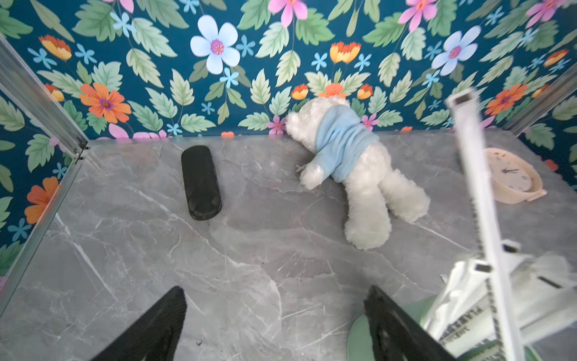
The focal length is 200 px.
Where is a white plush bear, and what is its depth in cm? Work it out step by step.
Position in the image: (377, 186)
Opposite edges: (300, 110), (389, 220)
Span in pixels = sqrt((389 - 300)**2 + (220 - 110)**2) = 141 px
Actual span ~ 25.5 cm
Depth = focal length * actual span / span in pixels = 200 * 25.5 / 141 = 36.2 cm
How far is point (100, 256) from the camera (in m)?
0.33
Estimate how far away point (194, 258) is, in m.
0.34
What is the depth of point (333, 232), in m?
0.38
